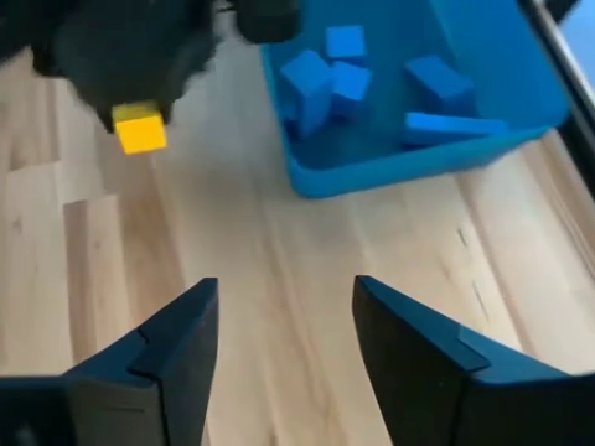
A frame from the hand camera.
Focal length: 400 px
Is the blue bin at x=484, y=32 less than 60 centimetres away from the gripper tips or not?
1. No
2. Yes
2
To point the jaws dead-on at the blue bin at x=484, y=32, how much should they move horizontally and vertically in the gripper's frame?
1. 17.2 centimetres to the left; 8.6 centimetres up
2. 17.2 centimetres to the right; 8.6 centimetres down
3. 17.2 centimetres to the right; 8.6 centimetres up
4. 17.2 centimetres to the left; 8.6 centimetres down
3
